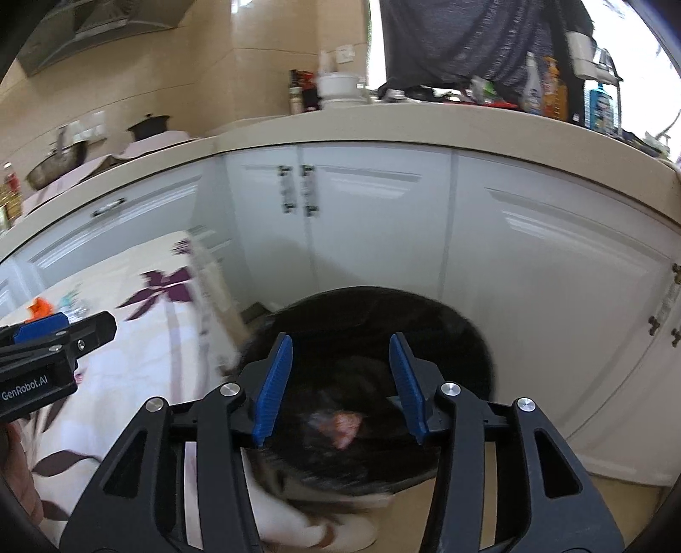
What distance separates point x=351, y=320 from the camera in mm? A rough figure will do. Number only. -> 370
Give me the depth of point x=313, y=89. In mm, please. A rough figure will do. Number only. -> 845
Could you estimate how far the pinkish scrap seen at x=344, y=426 is from the camera in mm? A rough figure will do. Number only. -> 306
Estimate the depth separation of point x=350, y=246 relative to the beige counter seen at x=382, y=123. In mm, please. A rough figure will do. Number only. -> 211
So how far away from us is the black bag seen at x=370, y=340 in this picture in mm? A rough figure will do. Number only. -> 376
How far is point x=395, y=329 from me, looking through this camera in mm? A rough figure will do. Number only. -> 361
